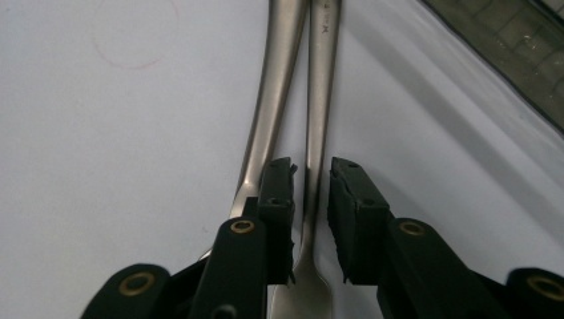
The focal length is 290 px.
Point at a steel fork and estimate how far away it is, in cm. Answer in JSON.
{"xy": [317, 120], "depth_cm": 11.5}
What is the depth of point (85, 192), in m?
0.119
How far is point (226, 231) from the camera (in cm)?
6.7
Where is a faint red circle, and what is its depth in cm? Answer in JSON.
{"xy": [135, 32], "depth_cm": 12.6}
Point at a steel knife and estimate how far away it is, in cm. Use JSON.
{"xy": [276, 87], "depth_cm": 11.7}
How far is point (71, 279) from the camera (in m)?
0.115
